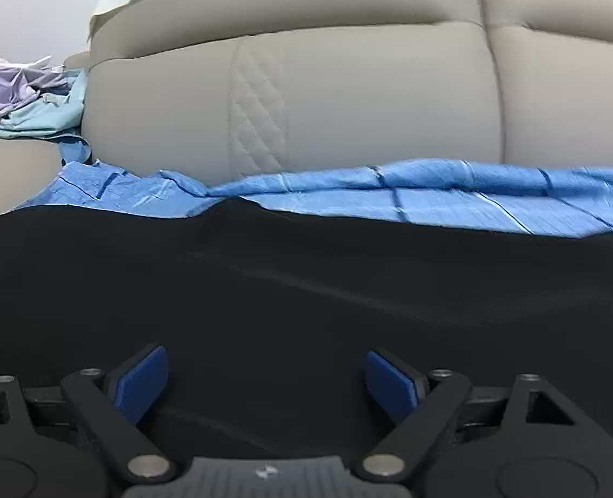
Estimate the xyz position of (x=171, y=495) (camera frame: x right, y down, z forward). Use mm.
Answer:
(-19, 35, 47)

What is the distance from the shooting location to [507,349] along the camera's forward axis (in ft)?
0.559

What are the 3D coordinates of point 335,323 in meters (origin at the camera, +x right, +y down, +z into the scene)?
(0.015, 0.036, 0.193)

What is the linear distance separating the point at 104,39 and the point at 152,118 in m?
0.237

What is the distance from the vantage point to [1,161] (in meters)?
0.475

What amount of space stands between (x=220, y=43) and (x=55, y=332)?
1.684 ft

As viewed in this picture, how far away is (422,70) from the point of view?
493 mm

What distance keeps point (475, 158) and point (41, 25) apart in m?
1.278

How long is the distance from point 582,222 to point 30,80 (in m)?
0.903

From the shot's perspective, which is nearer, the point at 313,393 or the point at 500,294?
the point at 313,393

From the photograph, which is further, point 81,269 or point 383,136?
point 383,136

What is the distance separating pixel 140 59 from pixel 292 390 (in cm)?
64.5

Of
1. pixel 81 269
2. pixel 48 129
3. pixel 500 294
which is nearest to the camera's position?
pixel 500 294

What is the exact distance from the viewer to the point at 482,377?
157 millimetres

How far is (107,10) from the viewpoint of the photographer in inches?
22.81

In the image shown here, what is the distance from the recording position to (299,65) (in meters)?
0.513

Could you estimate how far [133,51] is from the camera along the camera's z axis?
1.972 ft

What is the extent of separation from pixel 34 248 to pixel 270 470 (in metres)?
0.297

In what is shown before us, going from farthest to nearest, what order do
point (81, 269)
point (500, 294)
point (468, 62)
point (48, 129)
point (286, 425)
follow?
1. point (48, 129)
2. point (468, 62)
3. point (81, 269)
4. point (500, 294)
5. point (286, 425)

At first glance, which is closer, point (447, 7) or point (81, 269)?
point (81, 269)

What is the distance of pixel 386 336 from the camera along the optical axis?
0.610 ft

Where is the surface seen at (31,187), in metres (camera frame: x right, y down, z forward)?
(-0.404, -0.093, 0.488)

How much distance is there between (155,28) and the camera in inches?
22.66
